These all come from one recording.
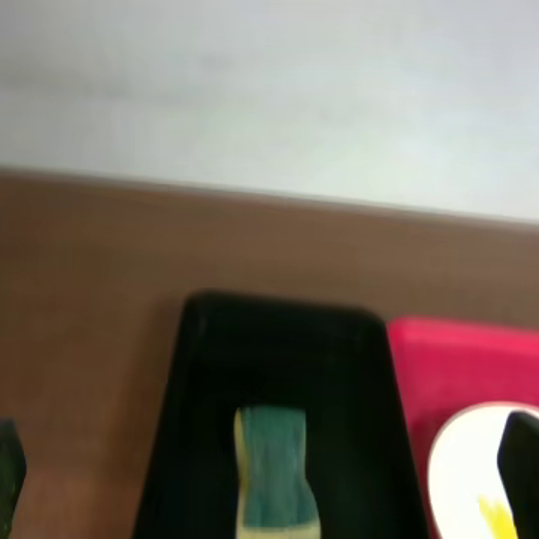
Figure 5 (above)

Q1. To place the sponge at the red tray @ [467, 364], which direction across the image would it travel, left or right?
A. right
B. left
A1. A. right

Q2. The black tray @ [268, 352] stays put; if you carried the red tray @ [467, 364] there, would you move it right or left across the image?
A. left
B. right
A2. A. left

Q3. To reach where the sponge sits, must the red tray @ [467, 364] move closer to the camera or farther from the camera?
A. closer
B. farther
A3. A. closer

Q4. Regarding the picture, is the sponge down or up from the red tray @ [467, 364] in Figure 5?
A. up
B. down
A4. B. down

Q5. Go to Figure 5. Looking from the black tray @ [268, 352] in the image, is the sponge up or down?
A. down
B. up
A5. A. down

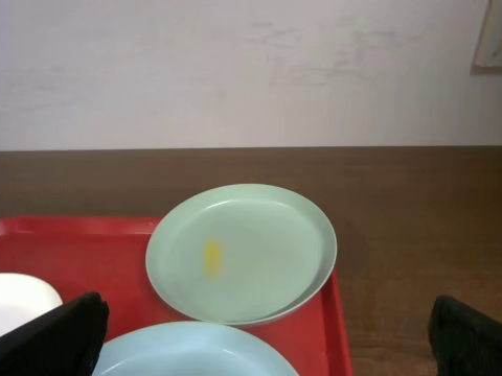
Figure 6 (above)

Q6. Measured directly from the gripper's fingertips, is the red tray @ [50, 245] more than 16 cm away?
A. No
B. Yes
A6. B. Yes

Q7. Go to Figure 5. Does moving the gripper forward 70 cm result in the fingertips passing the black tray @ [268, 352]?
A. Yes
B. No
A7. A. Yes

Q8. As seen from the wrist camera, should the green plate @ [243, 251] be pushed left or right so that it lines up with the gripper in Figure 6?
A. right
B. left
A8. A. right

